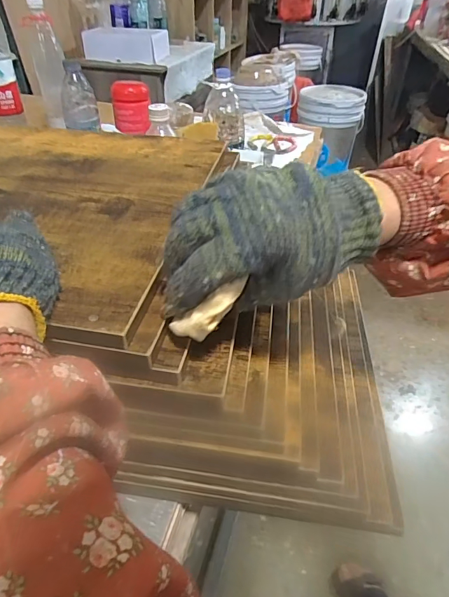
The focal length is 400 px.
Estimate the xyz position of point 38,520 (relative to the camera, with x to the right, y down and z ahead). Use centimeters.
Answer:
(-5.4, 6.5, 11.7)

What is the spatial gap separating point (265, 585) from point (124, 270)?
1.06m

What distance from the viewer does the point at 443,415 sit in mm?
1432

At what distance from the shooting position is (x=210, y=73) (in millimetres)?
2104

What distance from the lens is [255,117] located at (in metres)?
1.14

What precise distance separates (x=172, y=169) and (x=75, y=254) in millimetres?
165

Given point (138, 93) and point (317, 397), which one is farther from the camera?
point (138, 93)

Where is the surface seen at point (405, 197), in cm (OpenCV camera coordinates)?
(11.2, -6.3, 25.2)

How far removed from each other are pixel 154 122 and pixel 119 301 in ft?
1.47

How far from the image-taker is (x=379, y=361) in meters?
1.56

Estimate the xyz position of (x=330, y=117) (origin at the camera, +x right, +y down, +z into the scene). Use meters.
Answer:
(0.489, -0.842, 1.873)

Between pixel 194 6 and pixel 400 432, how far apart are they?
248.0cm

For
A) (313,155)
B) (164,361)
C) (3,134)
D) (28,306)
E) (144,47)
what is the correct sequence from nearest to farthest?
(28,306) → (164,361) → (3,134) → (313,155) → (144,47)

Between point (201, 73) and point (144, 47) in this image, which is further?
point (201, 73)

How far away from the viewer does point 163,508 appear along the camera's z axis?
32.2 cm

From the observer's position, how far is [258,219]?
8.24 inches

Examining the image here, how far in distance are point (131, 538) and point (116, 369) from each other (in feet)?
0.45

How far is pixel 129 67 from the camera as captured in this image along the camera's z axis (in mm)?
1678

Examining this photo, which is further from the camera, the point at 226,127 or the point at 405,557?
the point at 405,557

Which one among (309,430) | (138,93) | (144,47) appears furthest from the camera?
(144,47)

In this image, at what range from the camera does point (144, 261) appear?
10.86 inches

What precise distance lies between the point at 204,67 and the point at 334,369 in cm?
209.7

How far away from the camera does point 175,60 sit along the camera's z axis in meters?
1.82
